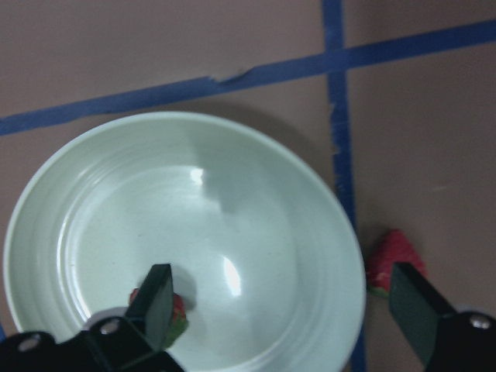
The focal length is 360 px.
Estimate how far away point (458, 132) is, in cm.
18.3
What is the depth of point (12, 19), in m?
0.187
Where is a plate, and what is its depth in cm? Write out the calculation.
Position in the image: (194, 128)
Edge pixels: (18, 200), (365, 284)
Apparent size = √((365 − 18)² + (284 − 200)²) = 357 px
True size ≈ 18.5 cm
Depth = focal length × true size ÷ apparent size = 360 × 18.5 ÷ 357 = 18.7 cm
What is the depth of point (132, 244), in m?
0.209
